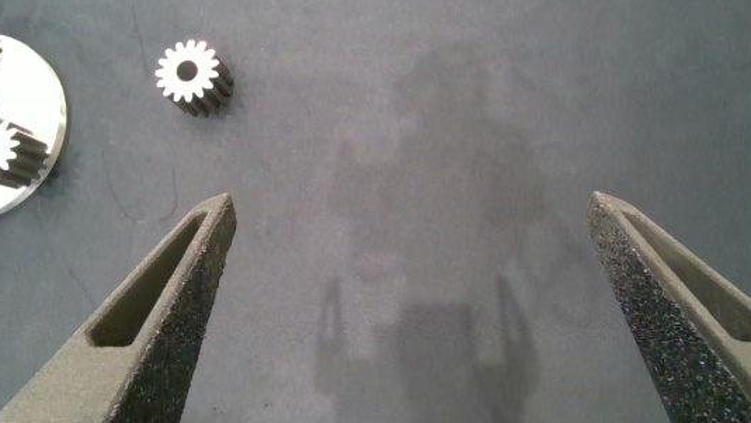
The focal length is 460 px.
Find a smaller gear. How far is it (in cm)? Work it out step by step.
Pixel: (195, 82)
Endpoints: (170, 99), (219, 57)
Size in pixels = sqrt((219 - 170)^2 + (99 - 57)^2) = 65 px
Actual size ≈ 4.2 cm
Depth = focal length * actual size / size in pixels = 460 * 4.2 / 65 = 29.7 cm
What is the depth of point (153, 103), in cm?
31.8
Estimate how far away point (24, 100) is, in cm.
31.6
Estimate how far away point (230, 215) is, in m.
0.122
